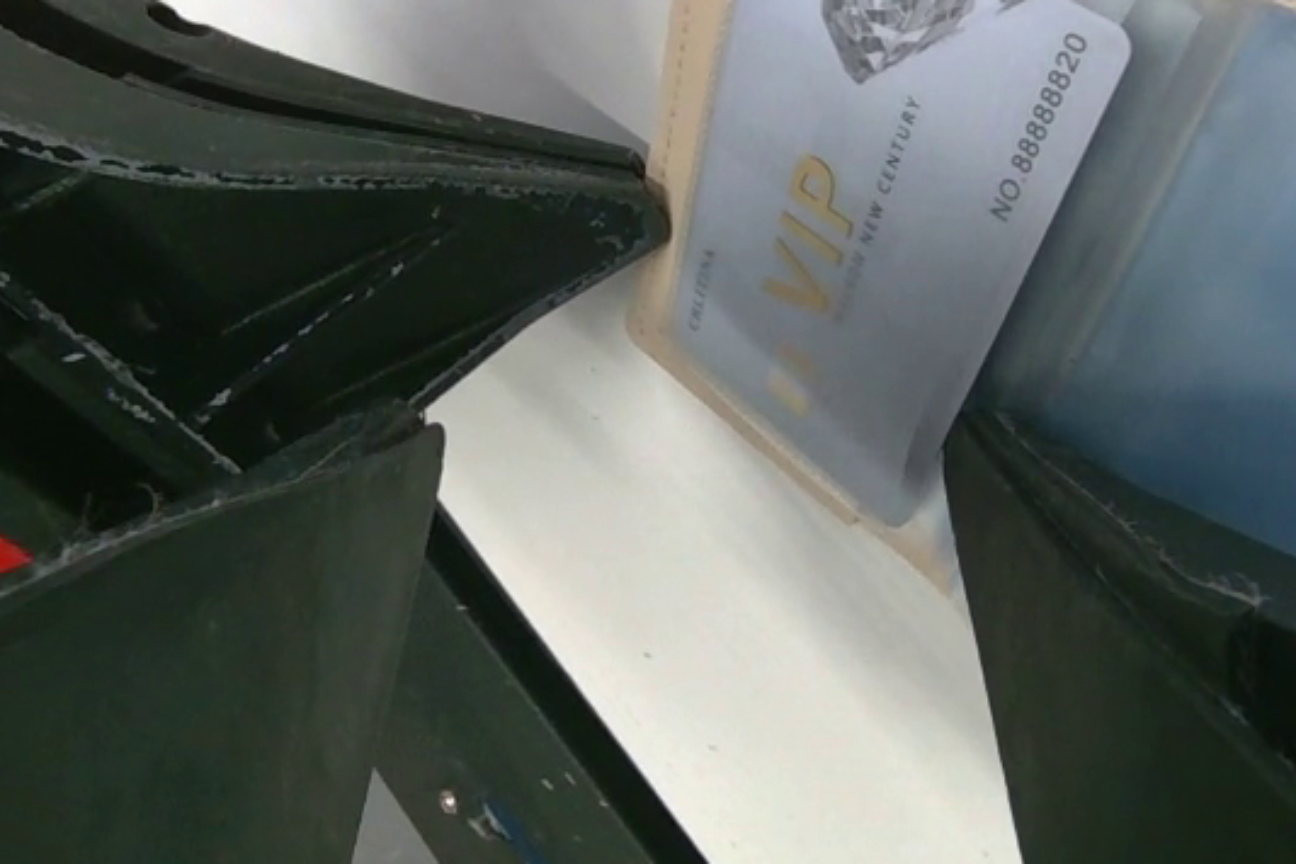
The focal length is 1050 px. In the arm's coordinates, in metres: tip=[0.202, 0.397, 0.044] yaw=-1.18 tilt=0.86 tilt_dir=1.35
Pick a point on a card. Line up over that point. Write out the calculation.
Card: at (887, 253)
Going straight down, the gripper lands at: (801, 364)
Gap right in the image ~ 0.015 m
Gap up in the image ~ 0.024 m
Image right, in the arm's axes = (cos(yaw), sin(yaw)) = (cos(-1.18), sin(-1.18)) = (0.381, -0.925)
Image up, in the arm's axes = (-sin(yaw), cos(yaw)) = (0.925, 0.381)
Move = gap right * image right + gap up * image up = 0.015 * (0.381, -0.925) + 0.024 * (0.925, 0.381) = (0.028, -0.005) m
Target = tip + move = (0.202, 0.397) + (0.028, -0.005) = (0.230, 0.392) m
Length of the move = sqrt(0.028**2 + (-0.005)**2) = 0.028 m
Lined up already (within 0.02 m)? 0.028 >= 0.02, so no
